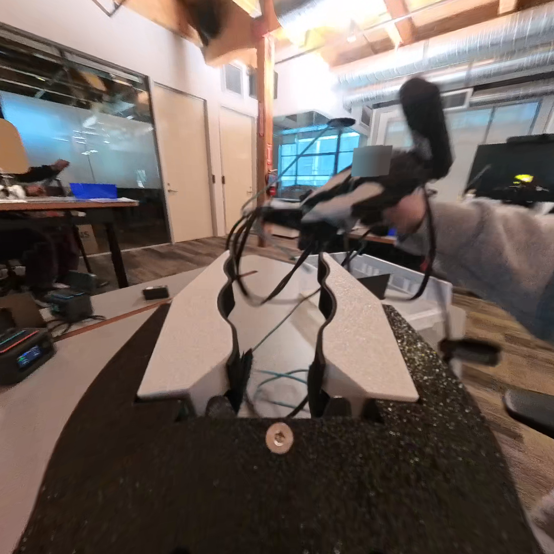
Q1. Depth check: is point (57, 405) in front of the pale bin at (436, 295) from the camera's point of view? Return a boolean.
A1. true

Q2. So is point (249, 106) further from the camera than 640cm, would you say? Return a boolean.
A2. false

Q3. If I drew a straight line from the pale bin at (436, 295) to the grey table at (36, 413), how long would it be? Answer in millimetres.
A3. roughly 688mm

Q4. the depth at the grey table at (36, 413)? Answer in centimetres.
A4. roughly 29.0cm

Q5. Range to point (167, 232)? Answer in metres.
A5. roughly 4.119m

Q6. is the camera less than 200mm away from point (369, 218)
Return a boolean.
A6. false

